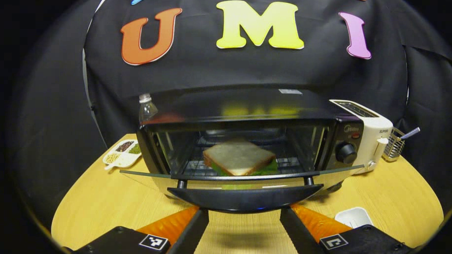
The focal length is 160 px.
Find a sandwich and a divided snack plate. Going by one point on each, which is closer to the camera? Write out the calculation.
Sandwich: at (236, 158), depth ≈ 27.2 cm
Divided snack plate: at (120, 158), depth ≈ 36.9 cm
Comparison: 27.2 < 36.9
Answer: sandwich
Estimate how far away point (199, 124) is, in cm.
18.3
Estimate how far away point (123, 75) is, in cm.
47.0
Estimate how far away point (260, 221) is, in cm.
24.1
